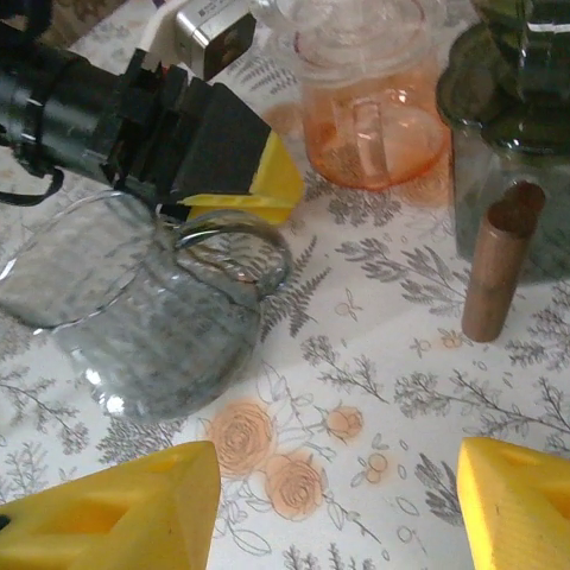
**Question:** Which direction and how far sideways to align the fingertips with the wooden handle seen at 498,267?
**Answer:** 6.2 cm right, roughly.

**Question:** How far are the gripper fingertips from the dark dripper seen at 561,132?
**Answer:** My estimate: 14.4 cm.

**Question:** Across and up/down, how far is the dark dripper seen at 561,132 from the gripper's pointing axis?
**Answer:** Shift 8.3 cm right and 5.1 cm up.

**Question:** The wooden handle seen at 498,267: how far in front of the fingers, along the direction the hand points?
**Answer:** Estimated 9.0 cm.

